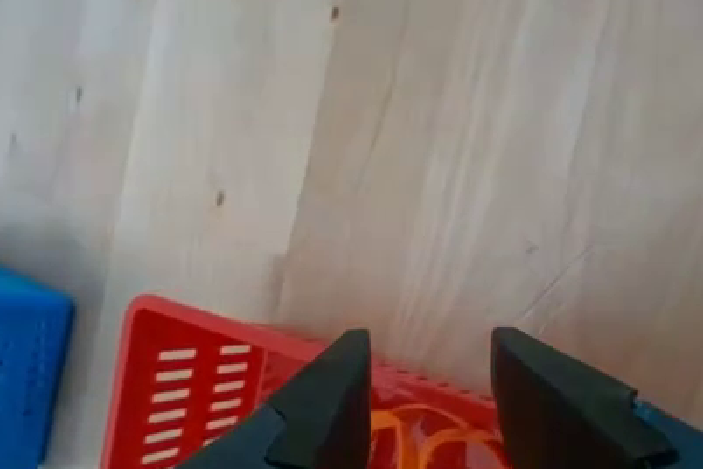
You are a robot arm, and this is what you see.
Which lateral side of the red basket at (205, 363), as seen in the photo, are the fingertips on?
right
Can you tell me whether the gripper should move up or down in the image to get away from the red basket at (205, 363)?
up
